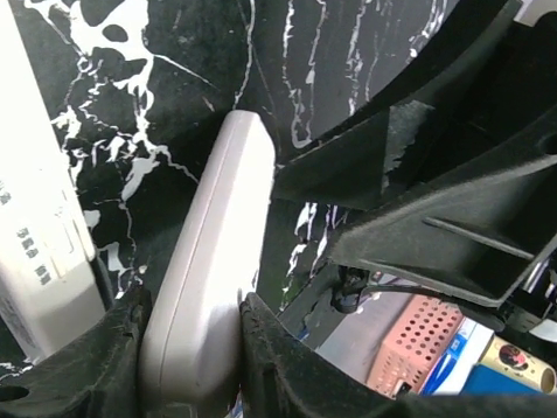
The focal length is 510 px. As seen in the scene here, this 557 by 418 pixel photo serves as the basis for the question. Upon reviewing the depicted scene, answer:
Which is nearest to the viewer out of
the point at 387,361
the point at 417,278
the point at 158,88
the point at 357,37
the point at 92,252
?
the point at 92,252

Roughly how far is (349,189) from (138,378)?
14.6cm

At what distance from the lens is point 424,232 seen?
18.7 centimetres

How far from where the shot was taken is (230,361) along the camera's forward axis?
114 mm

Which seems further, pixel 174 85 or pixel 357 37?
pixel 357 37

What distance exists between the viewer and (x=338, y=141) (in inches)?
8.17

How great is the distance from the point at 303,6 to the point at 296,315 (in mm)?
247

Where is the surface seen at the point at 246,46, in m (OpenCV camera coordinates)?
(-0.013, -0.062, 0.198)

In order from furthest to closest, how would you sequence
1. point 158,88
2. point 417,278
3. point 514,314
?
point 514,314 → point 417,278 → point 158,88

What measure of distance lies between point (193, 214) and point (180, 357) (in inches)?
1.95

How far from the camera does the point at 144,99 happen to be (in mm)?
162

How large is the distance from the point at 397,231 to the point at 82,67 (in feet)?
0.377

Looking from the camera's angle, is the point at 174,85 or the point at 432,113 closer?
the point at 174,85

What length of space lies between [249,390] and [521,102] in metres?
0.172

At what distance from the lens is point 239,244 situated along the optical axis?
141 millimetres

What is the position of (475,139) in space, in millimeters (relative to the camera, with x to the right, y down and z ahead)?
(80, -28, 225)

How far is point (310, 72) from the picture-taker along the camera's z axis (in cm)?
24.9

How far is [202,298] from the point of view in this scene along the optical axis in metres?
0.115

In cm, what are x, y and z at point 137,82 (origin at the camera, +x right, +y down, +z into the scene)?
(-4.4, -4.0, 15.6)

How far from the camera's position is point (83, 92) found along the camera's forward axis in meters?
0.140

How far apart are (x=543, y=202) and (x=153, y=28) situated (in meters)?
0.150

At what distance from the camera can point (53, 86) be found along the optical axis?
130mm

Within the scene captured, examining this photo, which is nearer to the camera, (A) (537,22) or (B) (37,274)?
(B) (37,274)
